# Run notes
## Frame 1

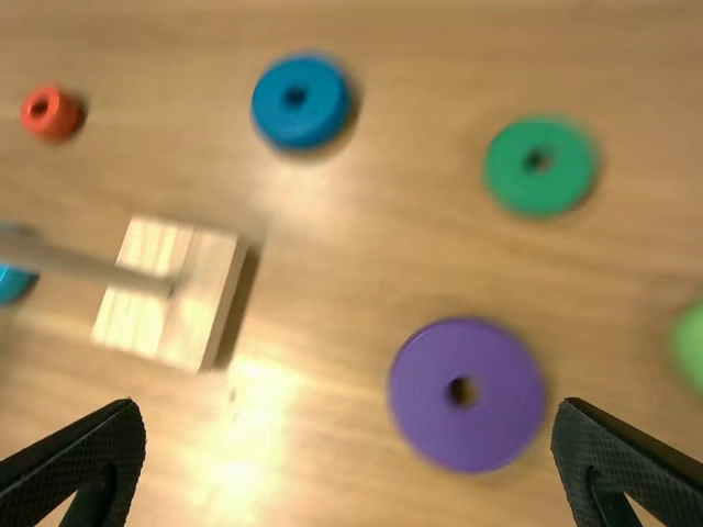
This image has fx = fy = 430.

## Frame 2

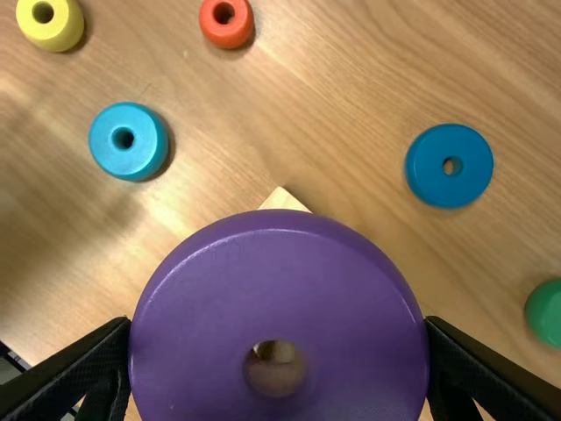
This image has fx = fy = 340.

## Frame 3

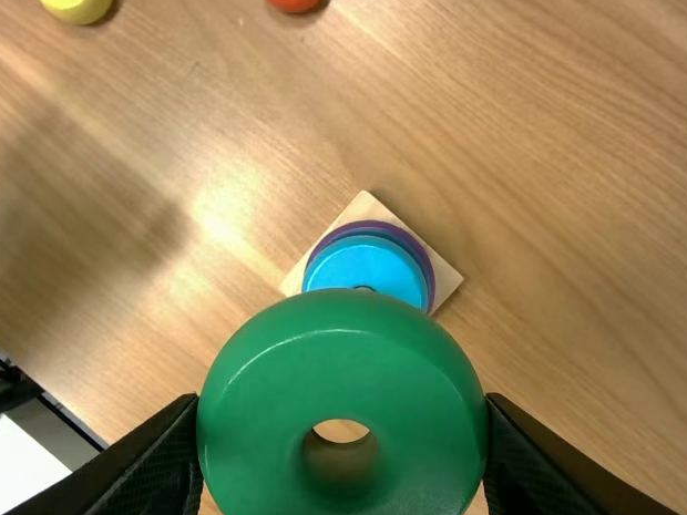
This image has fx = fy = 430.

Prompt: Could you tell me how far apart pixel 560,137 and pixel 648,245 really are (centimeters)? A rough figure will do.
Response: roughly 9 cm

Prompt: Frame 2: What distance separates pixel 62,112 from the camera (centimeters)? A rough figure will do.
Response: roughly 29 cm

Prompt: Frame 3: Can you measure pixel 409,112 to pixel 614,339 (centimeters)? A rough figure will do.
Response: roughly 20 cm

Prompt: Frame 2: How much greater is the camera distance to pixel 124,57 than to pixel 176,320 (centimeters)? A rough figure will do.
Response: roughly 21 cm

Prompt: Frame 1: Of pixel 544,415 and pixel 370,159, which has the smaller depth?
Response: pixel 544,415

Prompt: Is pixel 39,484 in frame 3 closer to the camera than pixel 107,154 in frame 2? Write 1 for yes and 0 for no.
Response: 0

